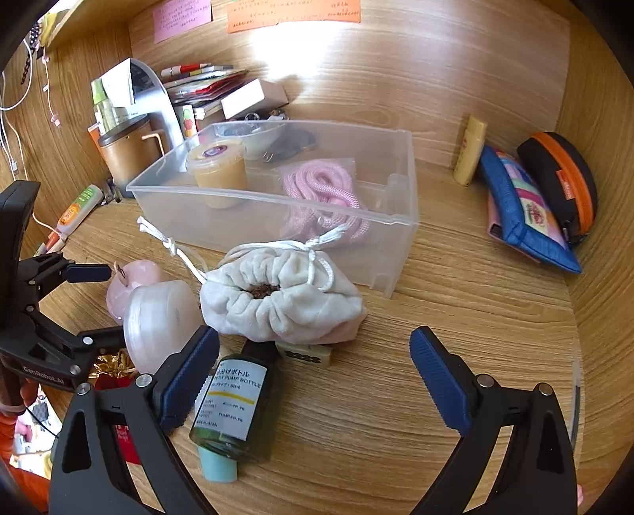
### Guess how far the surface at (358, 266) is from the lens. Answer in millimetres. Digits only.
172

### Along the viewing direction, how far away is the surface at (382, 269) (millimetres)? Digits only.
164

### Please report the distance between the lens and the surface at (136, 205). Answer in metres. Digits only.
0.288

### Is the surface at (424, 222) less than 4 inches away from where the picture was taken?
nope

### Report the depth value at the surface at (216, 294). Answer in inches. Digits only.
3.8

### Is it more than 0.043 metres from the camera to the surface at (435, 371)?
yep

